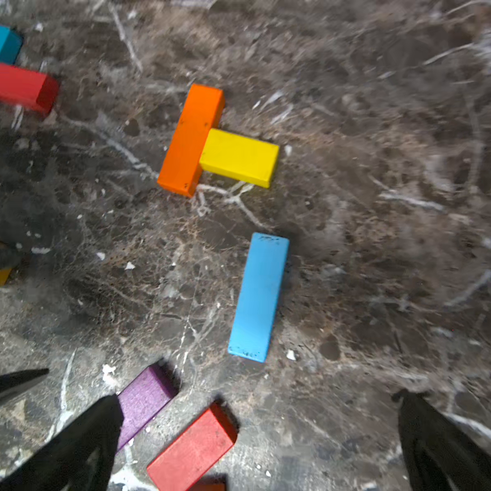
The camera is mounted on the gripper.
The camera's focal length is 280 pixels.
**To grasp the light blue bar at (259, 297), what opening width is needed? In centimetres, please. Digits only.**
2.9

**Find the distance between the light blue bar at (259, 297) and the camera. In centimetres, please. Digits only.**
20.5

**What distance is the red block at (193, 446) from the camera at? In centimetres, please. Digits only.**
19.4

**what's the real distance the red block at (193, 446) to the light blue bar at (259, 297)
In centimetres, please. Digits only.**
10.7

